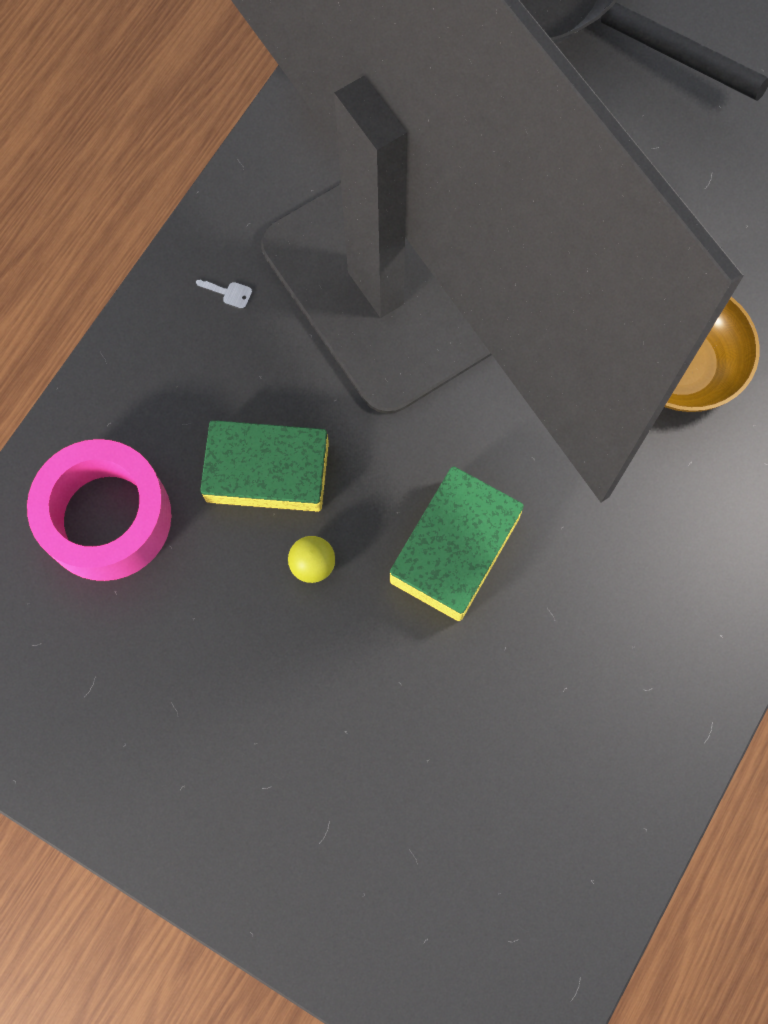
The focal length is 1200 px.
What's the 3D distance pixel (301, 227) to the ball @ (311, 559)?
~0.326 metres

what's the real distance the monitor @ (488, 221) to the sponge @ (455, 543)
~0.300 metres

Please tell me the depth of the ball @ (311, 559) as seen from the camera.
~0.995 metres

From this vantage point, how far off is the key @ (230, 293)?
~1.102 metres

